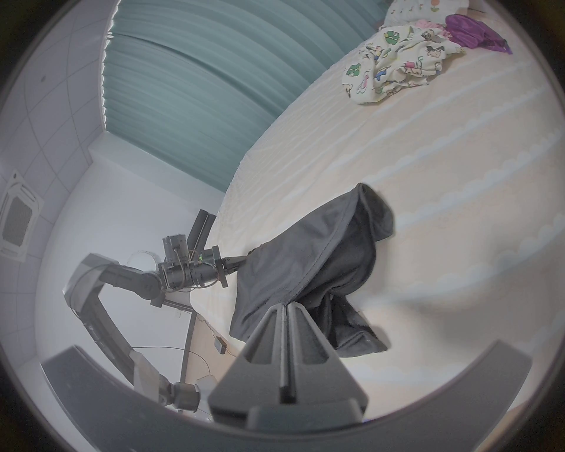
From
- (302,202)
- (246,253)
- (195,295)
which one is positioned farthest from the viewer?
(195,295)

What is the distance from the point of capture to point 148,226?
192.0cm

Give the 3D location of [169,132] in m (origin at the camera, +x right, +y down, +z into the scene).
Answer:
(-1.539, -1.286, 1.565)

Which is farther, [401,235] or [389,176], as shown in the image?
[389,176]

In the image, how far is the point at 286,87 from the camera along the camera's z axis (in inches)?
43.69

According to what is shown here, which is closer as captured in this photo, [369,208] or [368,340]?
[368,340]

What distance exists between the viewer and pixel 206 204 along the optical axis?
2.42 metres

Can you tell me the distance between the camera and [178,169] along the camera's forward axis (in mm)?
2193

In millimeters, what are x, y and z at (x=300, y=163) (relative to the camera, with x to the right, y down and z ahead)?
(50, -169, 387)

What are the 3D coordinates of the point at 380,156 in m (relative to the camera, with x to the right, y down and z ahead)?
(0.147, -0.104, 0.189)

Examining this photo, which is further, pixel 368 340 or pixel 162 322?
pixel 162 322

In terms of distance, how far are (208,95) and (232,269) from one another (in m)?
1.80

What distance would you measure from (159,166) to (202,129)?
1.16 m

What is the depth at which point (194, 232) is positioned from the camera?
85.10 inches

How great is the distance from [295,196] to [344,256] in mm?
217

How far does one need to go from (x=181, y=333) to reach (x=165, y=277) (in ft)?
8.34

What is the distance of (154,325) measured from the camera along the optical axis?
159.3cm

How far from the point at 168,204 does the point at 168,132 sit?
1.10 meters

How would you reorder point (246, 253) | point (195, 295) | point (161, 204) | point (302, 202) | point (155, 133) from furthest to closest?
1. point (161, 204)
2. point (155, 133)
3. point (195, 295)
4. point (246, 253)
5. point (302, 202)

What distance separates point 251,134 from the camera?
1.60 metres

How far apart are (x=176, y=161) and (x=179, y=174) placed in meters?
0.23

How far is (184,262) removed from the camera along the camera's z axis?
30.0 centimetres

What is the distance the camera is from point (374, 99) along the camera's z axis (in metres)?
0.22
